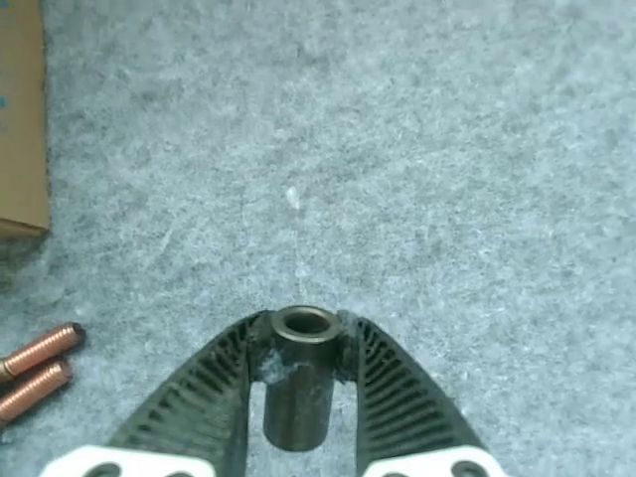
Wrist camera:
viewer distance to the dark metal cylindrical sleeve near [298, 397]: 11 cm
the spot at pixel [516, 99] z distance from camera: 18 cm
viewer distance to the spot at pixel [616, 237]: 17 cm
